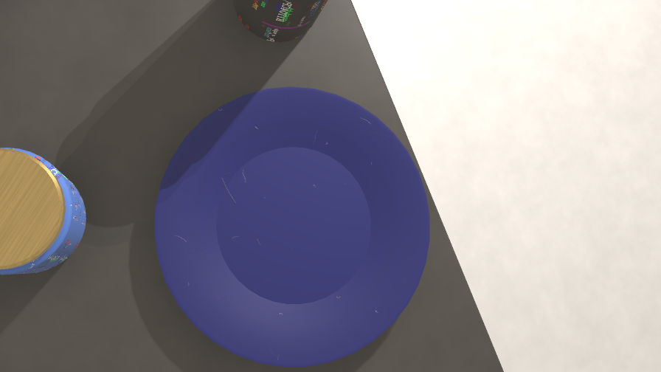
Prompt: depth check: the point at (x=358, y=126) vs the point at (x=46, y=250), which is farther
Use a full sentence.
Response: Between the point at (x=358, y=126) and the point at (x=46, y=250), the more distant from the lens is the point at (x=358, y=126).

Prompt: depth check: the point at (x=260, y=116) vs the point at (x=448, y=223), which is farther
Use a full sentence.
Response: Between the point at (x=260, y=116) and the point at (x=448, y=223), the more distant from the lens is the point at (x=448, y=223).

Prompt: depth check: the plate near (x=292, y=226) vs the point at (x=400, y=100), which is farther
Use a full sentence.
Response: Between the plate near (x=292, y=226) and the point at (x=400, y=100), the more distant from the lens is the point at (x=400, y=100).

Prompt: What's the camera depth reading for the point at (x=639, y=218) (m)? Use a full sentence.
Response: In camera coordinates, the point at (x=639, y=218) has a depth of 1.436 m.

